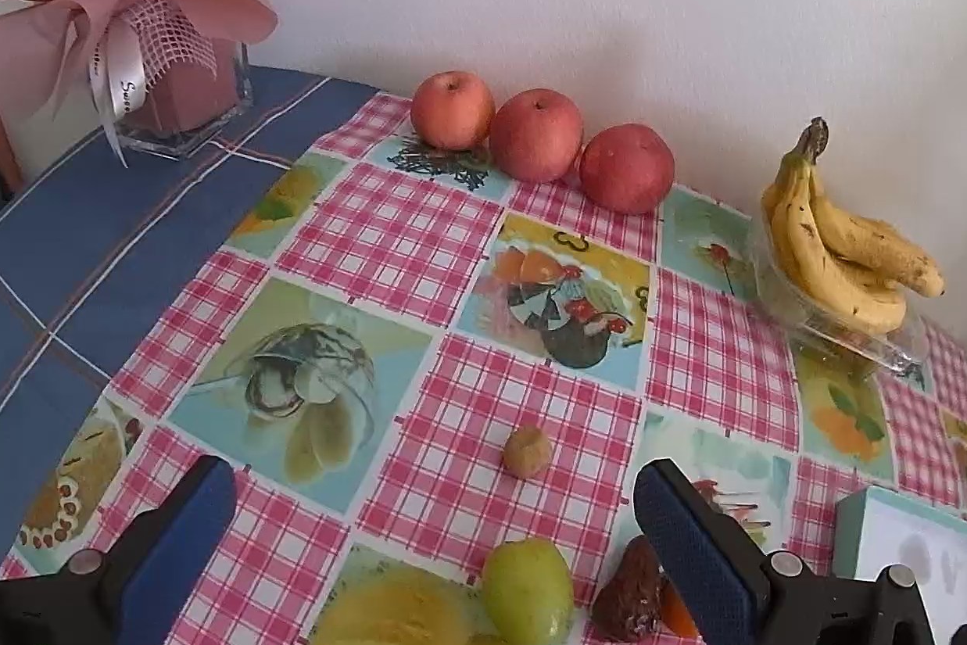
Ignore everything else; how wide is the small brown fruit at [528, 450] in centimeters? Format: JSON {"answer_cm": 2.5}
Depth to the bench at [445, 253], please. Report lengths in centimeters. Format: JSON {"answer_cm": 31.5}
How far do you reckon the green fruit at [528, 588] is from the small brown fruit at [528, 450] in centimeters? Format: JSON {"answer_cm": 6.9}
